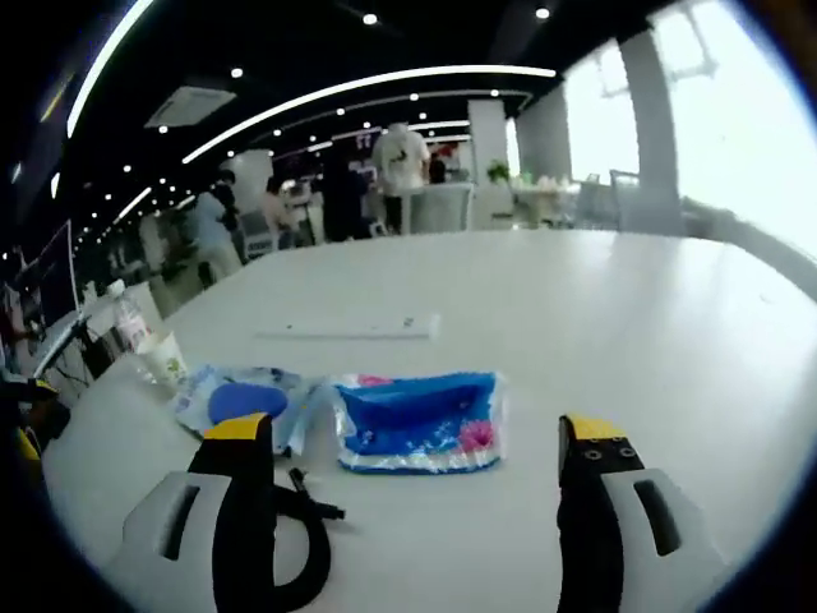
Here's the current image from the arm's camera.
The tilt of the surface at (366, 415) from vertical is 20 degrees.
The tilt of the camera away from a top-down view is 63 degrees.
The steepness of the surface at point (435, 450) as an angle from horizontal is 16 degrees.
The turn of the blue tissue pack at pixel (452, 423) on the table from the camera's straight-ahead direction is 83 degrees.
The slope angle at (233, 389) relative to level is 6 degrees.
